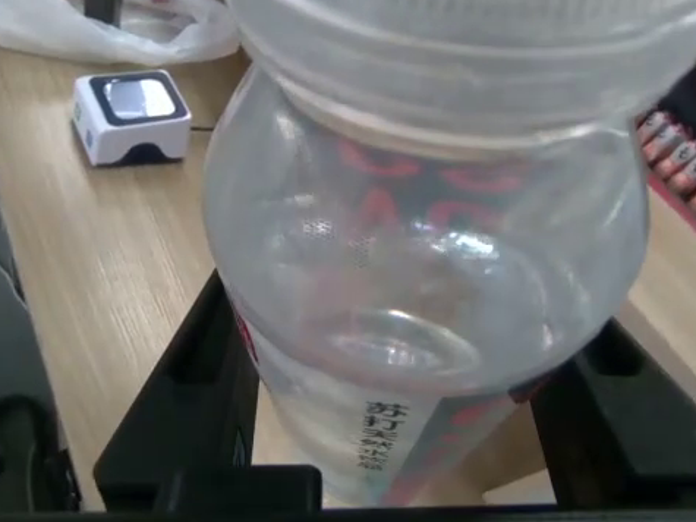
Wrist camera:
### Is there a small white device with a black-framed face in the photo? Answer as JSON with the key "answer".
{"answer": "yes"}

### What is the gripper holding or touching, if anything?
A clear plastic bottle or jar

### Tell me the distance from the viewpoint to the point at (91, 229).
The depth is 48.7 centimeters.

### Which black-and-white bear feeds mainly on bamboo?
The giant panda

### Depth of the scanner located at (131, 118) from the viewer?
It's about 52.0 centimeters away.

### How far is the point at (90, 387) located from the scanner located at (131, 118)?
I get 29.2 centimeters.

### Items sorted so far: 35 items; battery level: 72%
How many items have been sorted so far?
So far, 35 items have been sorted.

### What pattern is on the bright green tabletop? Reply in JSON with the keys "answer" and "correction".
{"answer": null, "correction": "The tabletop is not bright green; it is a light wood colour with a wood-grain look."}

